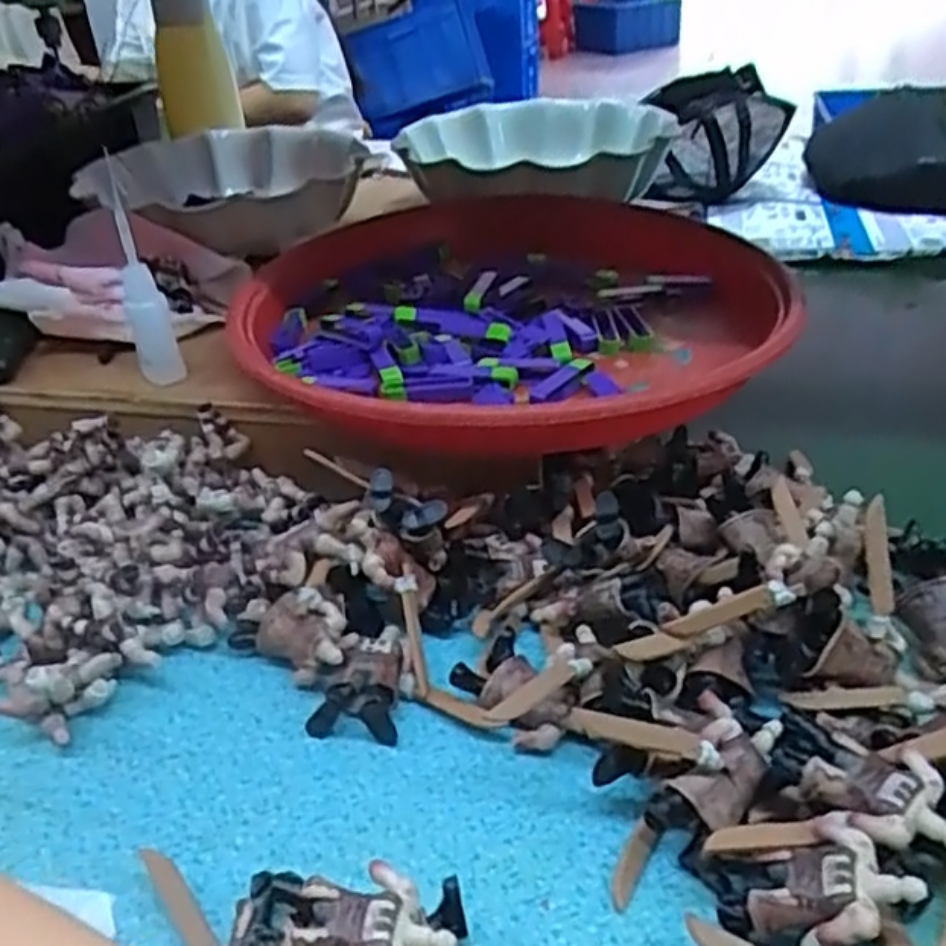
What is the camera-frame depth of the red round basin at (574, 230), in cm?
53.1
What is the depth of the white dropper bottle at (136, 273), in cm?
50.9
